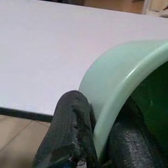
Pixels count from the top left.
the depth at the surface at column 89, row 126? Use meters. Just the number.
0.066

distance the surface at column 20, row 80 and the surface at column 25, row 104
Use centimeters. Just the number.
6.6

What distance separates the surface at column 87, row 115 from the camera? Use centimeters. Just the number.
7.2

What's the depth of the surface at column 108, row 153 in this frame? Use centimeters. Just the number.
6.6

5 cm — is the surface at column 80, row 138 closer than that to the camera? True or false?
false

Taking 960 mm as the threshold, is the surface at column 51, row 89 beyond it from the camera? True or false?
false

